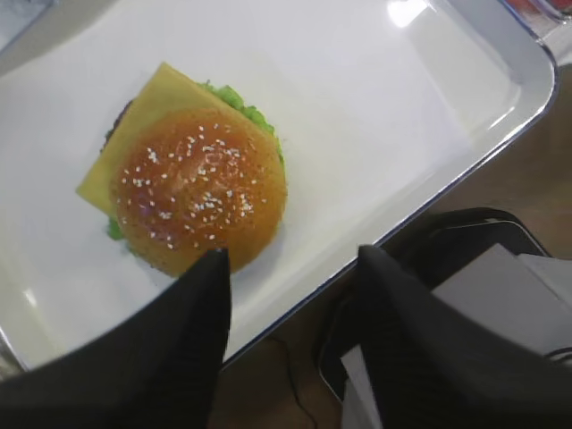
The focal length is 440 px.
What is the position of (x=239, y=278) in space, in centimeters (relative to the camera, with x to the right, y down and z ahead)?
(-3.1, 5.5, 28.7)

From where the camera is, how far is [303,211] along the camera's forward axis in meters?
0.28

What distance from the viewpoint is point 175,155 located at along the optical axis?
8.57 inches

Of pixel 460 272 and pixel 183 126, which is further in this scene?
pixel 460 272

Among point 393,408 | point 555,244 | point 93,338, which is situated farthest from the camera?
point 555,244

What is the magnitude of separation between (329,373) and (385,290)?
995 mm

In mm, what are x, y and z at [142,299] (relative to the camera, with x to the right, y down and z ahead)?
(-97, 71, 297)

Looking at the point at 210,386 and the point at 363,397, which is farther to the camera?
the point at 363,397

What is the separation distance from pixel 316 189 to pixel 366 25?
0.355ft

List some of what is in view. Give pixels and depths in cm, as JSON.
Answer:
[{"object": "square yellow cheese", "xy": [135, 117], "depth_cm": 24.6}, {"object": "golden sesame bun", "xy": [198, 191], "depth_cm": 21.4}]

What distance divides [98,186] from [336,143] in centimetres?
14.4

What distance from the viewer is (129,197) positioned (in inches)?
8.71

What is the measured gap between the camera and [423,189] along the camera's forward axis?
264 mm

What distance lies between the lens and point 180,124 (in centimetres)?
22.4

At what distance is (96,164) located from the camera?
249mm

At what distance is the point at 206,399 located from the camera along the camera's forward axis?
9.7 cm

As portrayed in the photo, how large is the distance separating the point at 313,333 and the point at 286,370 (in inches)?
4.60

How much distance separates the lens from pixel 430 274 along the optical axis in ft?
2.86
